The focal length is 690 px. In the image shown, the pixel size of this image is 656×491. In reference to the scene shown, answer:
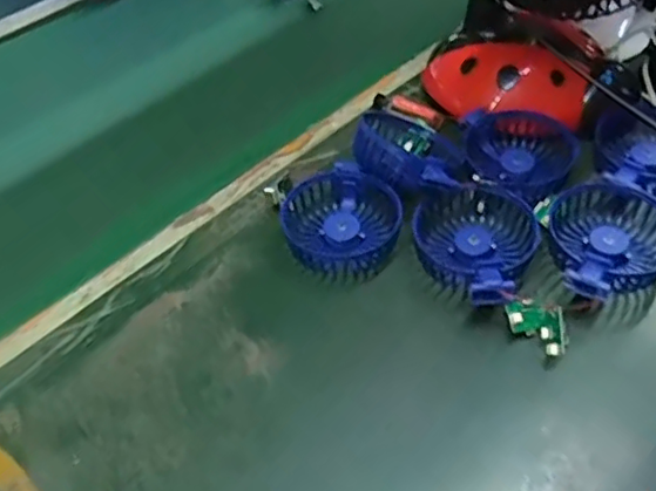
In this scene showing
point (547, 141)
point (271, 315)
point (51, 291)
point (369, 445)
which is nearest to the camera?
point (369, 445)

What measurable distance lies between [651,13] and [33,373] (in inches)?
25.59

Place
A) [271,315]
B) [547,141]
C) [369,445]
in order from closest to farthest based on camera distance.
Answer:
[369,445] < [271,315] < [547,141]

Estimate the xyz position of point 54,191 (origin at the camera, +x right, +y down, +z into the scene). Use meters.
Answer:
(-0.251, -0.050, 0.640)

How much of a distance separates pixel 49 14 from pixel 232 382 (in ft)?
1.91

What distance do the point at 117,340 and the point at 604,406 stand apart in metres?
0.33

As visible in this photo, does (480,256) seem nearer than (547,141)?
Yes

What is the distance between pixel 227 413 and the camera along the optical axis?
0.45m

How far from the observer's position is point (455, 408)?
1.456 feet

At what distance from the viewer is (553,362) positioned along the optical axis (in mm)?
459

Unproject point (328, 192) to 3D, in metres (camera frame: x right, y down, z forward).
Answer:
(0.000, -0.042, 0.556)

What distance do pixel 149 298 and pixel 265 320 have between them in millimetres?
91

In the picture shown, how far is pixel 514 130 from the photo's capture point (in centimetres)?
59.1

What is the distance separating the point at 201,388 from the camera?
46.4 cm

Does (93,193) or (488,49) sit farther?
(93,193)

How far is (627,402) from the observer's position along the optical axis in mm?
445

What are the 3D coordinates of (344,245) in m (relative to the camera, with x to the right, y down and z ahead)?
(0.013, 0.000, 0.528)

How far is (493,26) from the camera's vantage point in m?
0.62

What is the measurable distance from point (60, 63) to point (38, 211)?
29.3 centimetres

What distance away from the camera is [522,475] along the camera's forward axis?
411 mm

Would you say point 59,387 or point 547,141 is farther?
point 547,141

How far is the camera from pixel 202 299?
20.20 inches

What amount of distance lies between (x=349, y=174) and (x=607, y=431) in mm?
265
